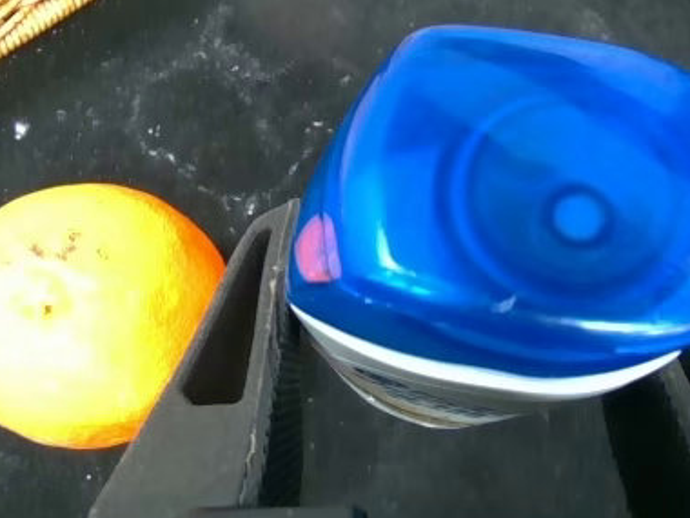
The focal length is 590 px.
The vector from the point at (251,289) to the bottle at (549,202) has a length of 53 millimeters.
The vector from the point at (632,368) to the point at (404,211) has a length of 33 millimeters.
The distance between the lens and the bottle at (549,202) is 62 millimeters.
